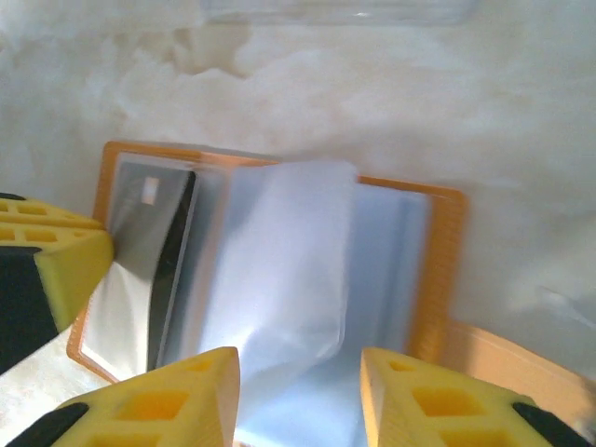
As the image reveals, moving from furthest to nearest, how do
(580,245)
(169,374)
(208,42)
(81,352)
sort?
(81,352) > (208,42) > (580,245) > (169,374)

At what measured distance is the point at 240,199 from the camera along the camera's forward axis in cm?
13.8

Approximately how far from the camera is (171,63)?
16.3cm

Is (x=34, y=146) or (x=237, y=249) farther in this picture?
(x=34, y=146)

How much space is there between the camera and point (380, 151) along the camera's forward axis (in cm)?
12.8

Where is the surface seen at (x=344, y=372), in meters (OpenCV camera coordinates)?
(0.015, 0.048, 0.121)

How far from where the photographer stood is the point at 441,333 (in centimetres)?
11.7

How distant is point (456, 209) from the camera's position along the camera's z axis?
117 mm

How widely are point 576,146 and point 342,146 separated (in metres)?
0.071

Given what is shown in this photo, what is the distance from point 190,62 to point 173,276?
0.092m

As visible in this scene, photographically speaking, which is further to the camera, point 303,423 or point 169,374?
point 303,423

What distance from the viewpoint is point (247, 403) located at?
128 millimetres

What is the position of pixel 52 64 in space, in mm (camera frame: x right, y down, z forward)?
(-130, -86, 191)

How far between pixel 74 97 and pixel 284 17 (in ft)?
0.384

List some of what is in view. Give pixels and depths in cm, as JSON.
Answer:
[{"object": "pale blue-grey sleeves", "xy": [280, 270], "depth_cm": 12.4}]

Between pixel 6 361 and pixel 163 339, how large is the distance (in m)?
0.051

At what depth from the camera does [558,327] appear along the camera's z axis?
0.107 meters

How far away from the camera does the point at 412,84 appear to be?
12.5 cm
